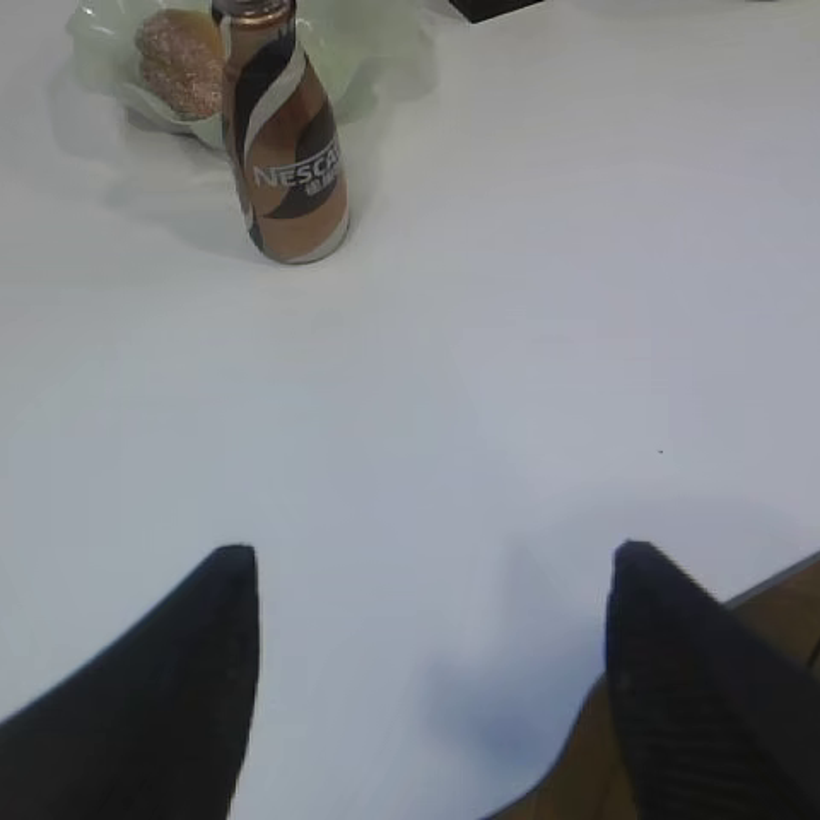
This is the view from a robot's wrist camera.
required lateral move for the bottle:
left
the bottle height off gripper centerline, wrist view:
3.4 cm up
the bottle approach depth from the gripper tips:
31.3 cm
